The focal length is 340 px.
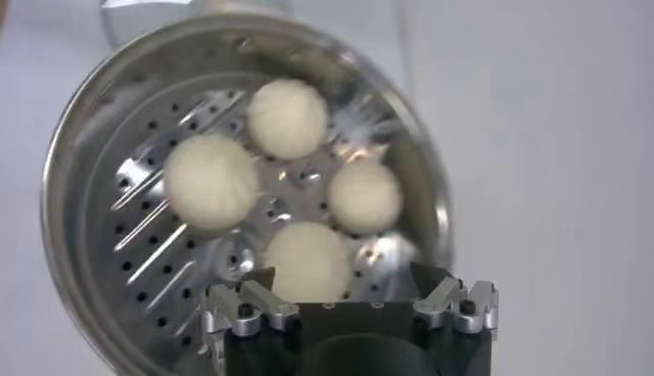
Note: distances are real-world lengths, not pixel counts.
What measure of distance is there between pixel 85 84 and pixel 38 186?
224mm

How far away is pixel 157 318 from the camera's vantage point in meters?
0.24

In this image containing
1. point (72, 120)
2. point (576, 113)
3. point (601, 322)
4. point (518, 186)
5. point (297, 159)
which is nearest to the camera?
point (72, 120)

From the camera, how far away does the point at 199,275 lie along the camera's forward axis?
26.3cm

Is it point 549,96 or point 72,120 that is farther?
point 549,96

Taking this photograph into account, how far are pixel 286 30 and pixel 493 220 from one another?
0.37 metres

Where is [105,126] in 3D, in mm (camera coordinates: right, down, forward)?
(-163, -48, 244)

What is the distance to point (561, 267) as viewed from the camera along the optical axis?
15.79 inches

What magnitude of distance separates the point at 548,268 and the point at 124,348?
1.450ft

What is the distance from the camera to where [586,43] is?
42.1cm

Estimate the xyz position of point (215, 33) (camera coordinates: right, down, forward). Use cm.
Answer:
(-9.1, -12.4, 26.4)

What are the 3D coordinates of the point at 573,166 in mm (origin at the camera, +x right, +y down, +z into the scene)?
(301, -32, 416)

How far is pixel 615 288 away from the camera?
368 mm

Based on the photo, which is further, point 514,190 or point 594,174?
point 514,190

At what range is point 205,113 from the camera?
30.5 cm

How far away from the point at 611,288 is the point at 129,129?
506mm

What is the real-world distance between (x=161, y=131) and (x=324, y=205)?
6.19 inches

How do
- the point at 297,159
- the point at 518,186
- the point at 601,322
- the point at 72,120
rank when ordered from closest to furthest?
the point at 72,120
the point at 297,159
the point at 601,322
the point at 518,186

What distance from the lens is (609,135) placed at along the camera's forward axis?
0.39 m

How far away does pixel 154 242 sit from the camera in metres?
0.26

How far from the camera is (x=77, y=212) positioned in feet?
0.71

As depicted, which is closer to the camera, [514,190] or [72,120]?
[72,120]

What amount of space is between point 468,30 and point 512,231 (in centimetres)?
36.1
